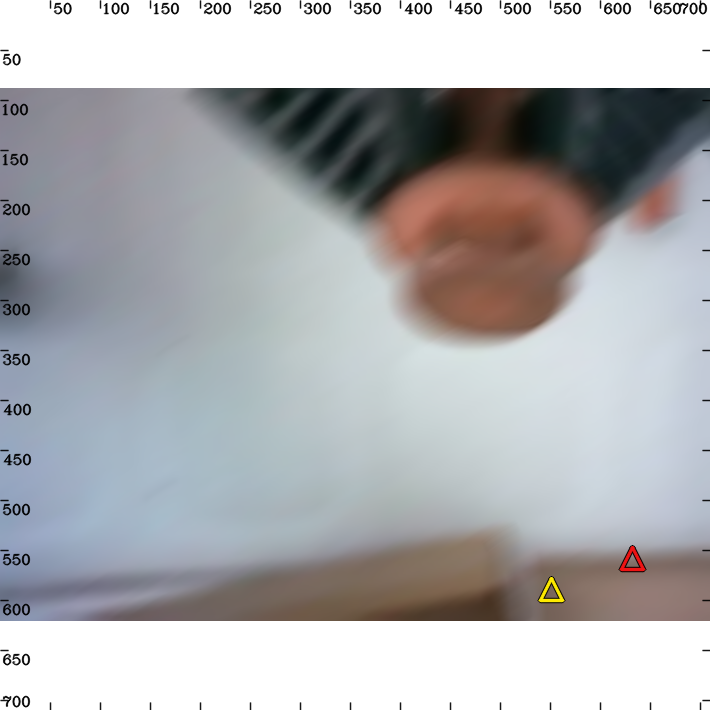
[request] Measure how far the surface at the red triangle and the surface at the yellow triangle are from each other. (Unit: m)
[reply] About 0.049 metres
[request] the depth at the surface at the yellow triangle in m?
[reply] About 0.279 metres
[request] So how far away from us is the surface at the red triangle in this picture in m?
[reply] About 0.282 metres
